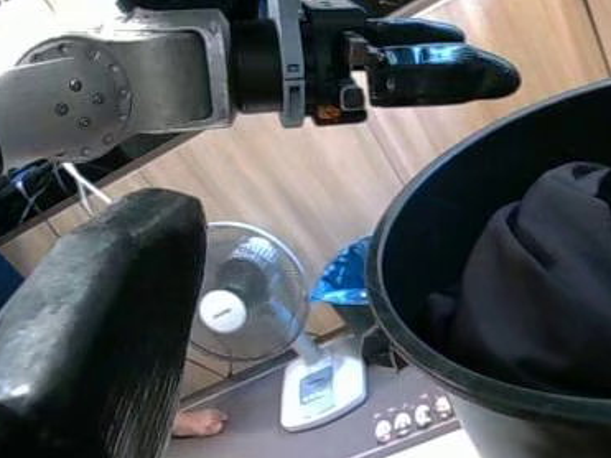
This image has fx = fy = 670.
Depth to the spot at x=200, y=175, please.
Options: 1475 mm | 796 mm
1475 mm
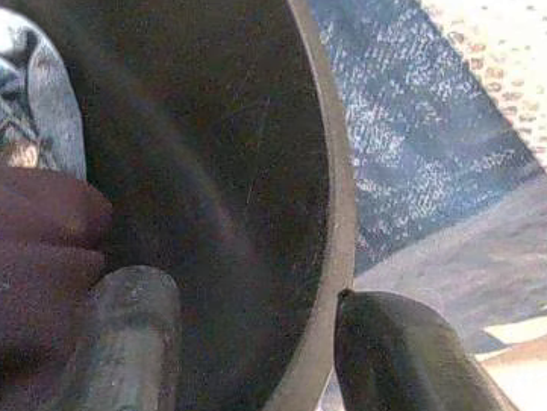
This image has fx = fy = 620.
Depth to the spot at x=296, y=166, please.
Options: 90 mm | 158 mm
158 mm
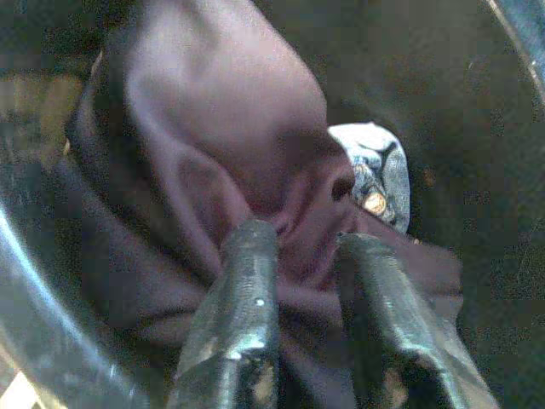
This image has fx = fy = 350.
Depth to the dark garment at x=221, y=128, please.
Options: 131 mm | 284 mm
131 mm
